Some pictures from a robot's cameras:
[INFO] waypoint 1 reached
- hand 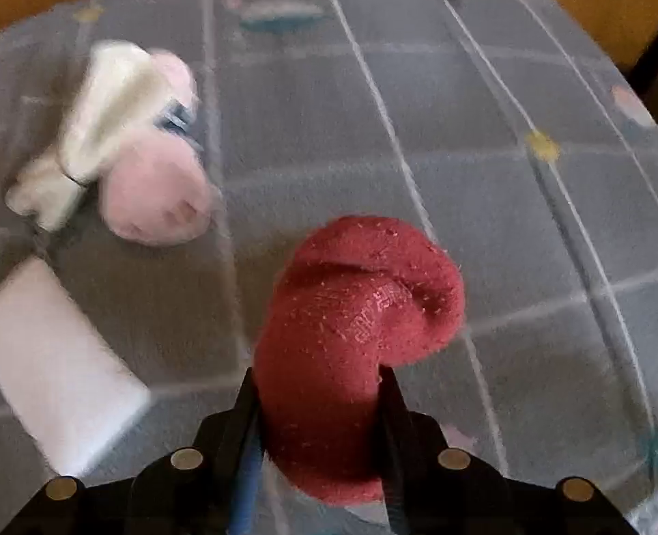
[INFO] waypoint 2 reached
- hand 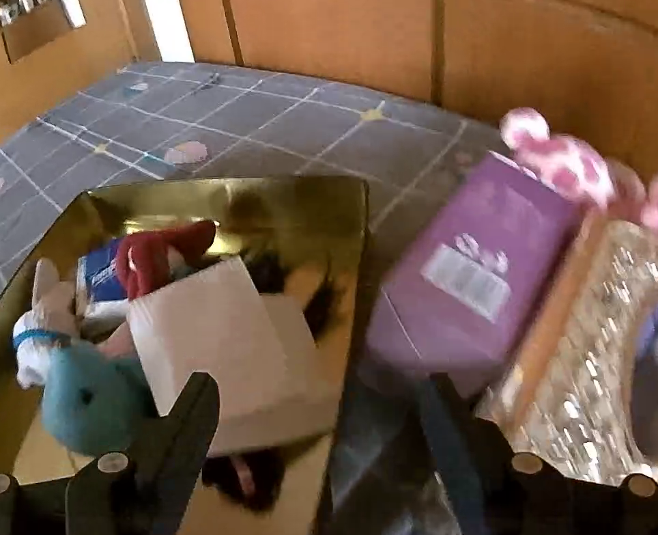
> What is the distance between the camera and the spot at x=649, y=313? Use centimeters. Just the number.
14.1
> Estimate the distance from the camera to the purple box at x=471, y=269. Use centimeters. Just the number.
17.6
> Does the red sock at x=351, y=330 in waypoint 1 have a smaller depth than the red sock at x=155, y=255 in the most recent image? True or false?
True
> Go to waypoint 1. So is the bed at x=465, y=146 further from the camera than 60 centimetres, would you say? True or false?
False
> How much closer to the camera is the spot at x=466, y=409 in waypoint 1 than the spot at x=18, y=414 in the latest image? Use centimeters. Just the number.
6.3
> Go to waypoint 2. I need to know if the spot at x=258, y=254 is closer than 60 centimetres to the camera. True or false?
True
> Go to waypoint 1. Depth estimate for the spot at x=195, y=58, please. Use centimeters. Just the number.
27.1
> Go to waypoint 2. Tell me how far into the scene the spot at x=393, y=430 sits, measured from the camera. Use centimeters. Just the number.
23.1
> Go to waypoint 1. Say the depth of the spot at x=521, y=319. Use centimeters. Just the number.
21.2
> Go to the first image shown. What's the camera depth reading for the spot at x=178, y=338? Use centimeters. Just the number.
19.1
